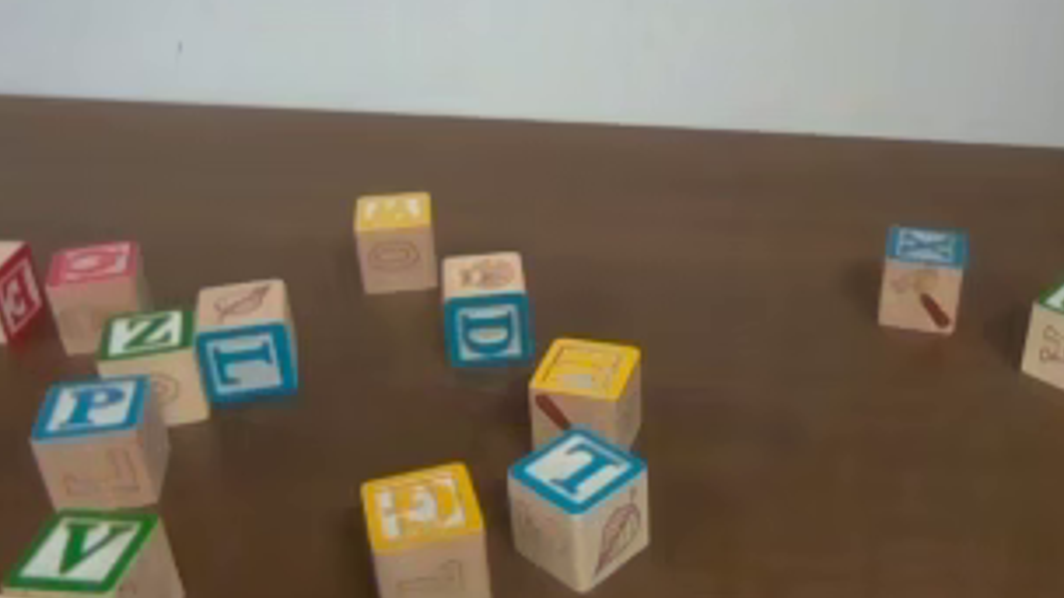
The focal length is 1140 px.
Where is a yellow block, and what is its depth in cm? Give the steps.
Position in the image: (418, 508)
Edge pixels: (364, 520), (474, 496)
Size in pixels = √((474 - 364)² + (520 - 496)²) = 113 px
True size ≈ 3.0 cm
Distance from the camera = focal length · true size / size in pixels = 1140 · 3.0 / 113 = 30.3 cm
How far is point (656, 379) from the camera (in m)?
0.427
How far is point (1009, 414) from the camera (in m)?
0.413
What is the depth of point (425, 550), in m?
0.311
